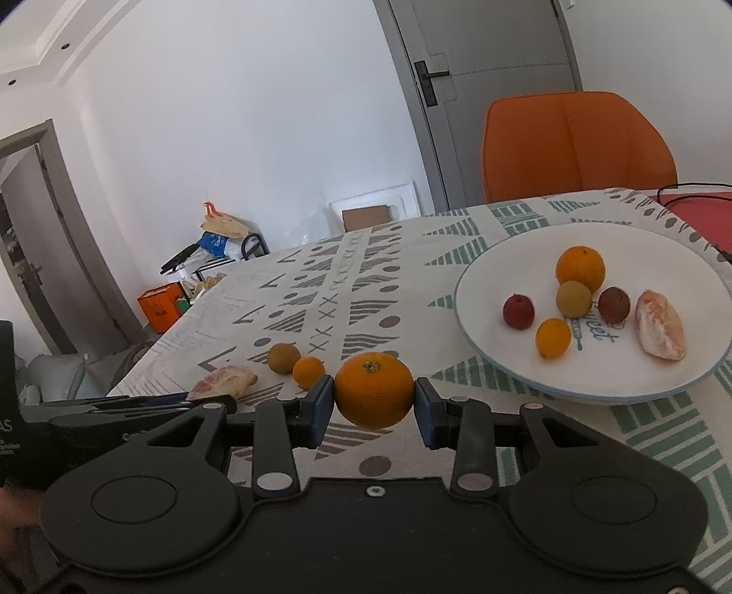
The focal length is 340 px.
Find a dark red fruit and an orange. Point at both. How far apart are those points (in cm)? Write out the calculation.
Dark red fruit: pixel (517, 308), depth ~ 22.5 cm
Orange: pixel (374, 386), depth ~ 12.3 cm
Difference across the image ~ 10.3 cm
Depth difference = 22.5 - 12.3 = 10.2 cm
Straight-line distance = sqrt(difference across the image**2 + depth difference**2) = sqrt(10.3**2 + 10.2**2) = 14.5 cm
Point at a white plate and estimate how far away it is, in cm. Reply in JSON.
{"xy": [606, 366], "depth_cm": 17.6}
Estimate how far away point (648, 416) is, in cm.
13.9
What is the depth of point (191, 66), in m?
1.393
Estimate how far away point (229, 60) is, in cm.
137.4
